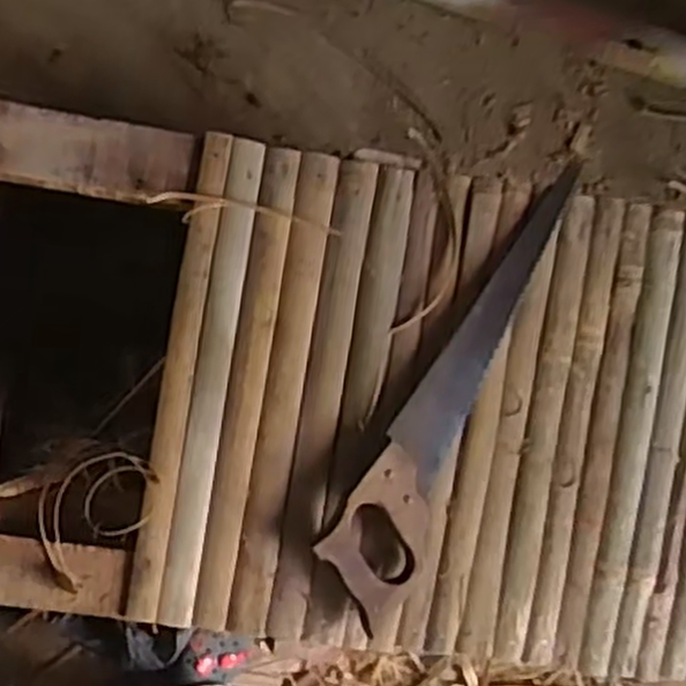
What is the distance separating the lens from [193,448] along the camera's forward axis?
0.742m

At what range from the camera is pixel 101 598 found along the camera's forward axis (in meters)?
0.714

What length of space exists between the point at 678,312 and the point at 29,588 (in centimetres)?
60.6

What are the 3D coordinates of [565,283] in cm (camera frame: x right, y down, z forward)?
(18.6, -4.6, 83.1)

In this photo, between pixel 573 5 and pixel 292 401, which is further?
pixel 573 5

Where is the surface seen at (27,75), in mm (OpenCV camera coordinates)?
(-405, -337, 1165)

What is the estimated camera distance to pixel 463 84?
1.316 meters

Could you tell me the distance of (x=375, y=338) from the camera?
0.784 meters

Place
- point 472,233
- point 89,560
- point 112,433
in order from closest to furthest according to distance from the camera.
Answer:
1. point 89,560
2. point 472,233
3. point 112,433

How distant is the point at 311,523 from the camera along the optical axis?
2.489 feet

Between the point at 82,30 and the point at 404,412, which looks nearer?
the point at 404,412

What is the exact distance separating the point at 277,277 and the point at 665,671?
0.501 metres

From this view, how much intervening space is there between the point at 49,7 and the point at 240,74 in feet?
0.835

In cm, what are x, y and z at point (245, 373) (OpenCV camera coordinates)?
(-8.3, 2.7, 75.5)

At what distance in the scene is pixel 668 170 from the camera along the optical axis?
54.34 inches

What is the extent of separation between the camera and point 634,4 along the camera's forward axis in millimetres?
1329

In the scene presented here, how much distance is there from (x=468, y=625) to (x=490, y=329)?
0.257 metres

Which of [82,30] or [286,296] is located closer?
[286,296]

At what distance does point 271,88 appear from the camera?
125.1 centimetres

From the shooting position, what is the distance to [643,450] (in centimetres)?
84.2

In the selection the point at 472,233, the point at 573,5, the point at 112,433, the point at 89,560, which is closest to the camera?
the point at 89,560

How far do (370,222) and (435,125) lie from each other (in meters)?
0.560

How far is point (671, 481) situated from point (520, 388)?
165 millimetres
